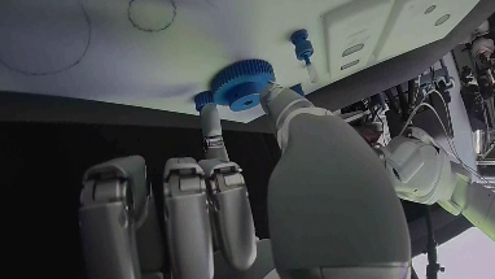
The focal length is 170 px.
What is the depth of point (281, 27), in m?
0.114
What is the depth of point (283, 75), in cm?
19.0
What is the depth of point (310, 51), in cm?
12.4
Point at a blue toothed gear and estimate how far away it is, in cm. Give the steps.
Pixel: (239, 86)
Endpoints: (212, 95), (274, 75)
Size in the image = √((274 − 212)² + (95 − 75)²) = 65 px
Physical size ≈ 5.7 cm
Distance from the camera = focal length × physical size ÷ size in the image = 170 × 5.7 ÷ 65 = 14.9 cm
